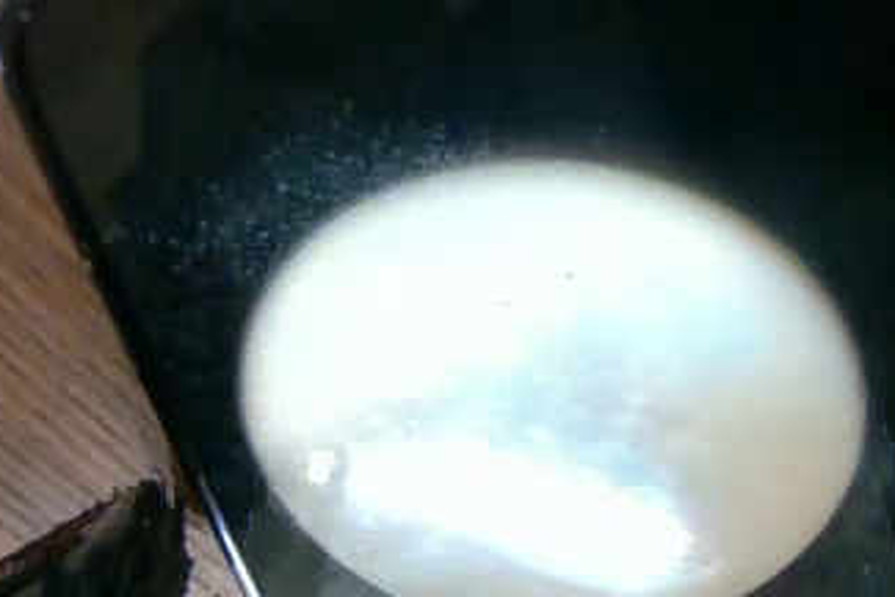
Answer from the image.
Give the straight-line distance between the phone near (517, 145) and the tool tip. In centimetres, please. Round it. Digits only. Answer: 5
